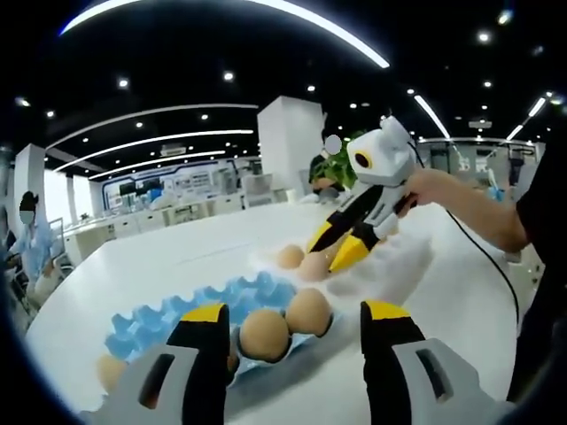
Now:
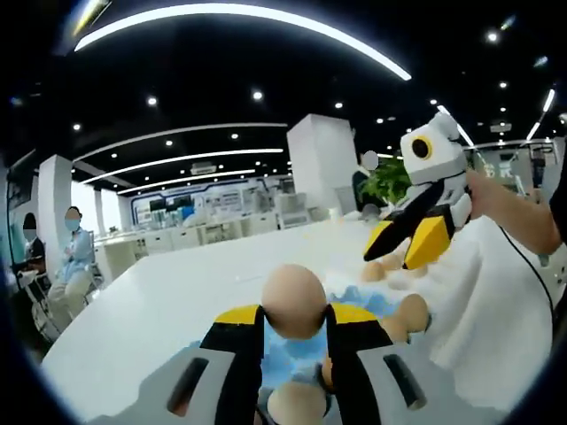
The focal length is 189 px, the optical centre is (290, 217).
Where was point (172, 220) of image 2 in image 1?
[142, 203]
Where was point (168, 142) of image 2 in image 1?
[139, 124]
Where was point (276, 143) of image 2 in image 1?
[247, 124]
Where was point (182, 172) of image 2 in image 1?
[152, 154]
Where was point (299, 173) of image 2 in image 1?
[267, 155]
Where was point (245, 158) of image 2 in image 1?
[215, 139]
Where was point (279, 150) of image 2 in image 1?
[249, 131]
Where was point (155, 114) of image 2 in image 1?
[126, 96]
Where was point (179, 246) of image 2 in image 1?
[145, 229]
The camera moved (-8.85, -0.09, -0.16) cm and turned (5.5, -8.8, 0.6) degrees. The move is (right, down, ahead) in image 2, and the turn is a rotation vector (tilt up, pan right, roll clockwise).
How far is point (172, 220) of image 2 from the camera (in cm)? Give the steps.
Match in image 1: (142, 203)
Lens distortion: too large to triangulate
Estimated depth ~ 478.6 cm
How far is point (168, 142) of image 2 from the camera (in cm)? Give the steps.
Match in image 1: (139, 124)
Lens distortion: too large to triangulate
Estimated depth ~ 359.9 cm
